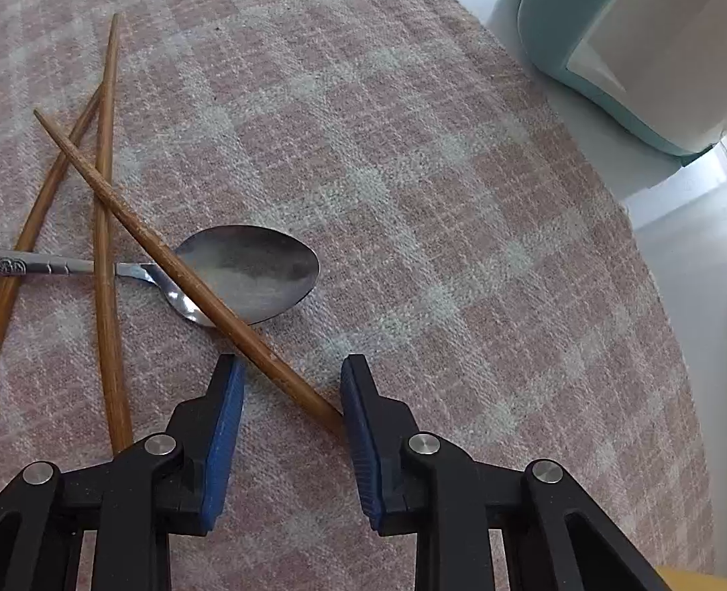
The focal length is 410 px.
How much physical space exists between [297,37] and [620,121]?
0.17m

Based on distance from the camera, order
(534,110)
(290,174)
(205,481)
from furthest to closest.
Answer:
(534,110) > (290,174) > (205,481)

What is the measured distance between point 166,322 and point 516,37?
218 mm

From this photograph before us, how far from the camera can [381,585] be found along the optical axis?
12.1 cm

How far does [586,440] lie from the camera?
14.6 cm

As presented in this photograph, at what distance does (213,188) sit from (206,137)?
2.2 cm

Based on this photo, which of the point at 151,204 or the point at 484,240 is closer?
the point at 151,204

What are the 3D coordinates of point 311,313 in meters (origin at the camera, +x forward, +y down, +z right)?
(0.132, 0.006, -0.017)

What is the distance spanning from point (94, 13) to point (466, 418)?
0.24 meters

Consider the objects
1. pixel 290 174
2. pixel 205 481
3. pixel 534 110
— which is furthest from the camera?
pixel 534 110

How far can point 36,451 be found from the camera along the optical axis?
103 mm

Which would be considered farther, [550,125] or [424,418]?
[550,125]

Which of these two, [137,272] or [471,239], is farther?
[471,239]

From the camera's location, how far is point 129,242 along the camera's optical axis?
0.12 meters

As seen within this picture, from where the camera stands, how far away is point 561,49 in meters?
0.14

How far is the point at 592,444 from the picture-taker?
0.479 feet

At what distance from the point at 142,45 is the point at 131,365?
0.14 metres

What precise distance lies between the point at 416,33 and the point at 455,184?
0.261 ft

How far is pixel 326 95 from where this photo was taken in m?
0.15

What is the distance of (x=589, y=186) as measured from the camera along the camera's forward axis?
6.55 inches

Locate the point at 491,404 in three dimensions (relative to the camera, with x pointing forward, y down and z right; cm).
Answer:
(13.9, 3.9, 4.6)

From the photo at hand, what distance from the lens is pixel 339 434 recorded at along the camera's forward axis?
126 millimetres

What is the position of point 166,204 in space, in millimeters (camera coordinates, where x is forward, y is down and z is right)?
(128, -31, -67)
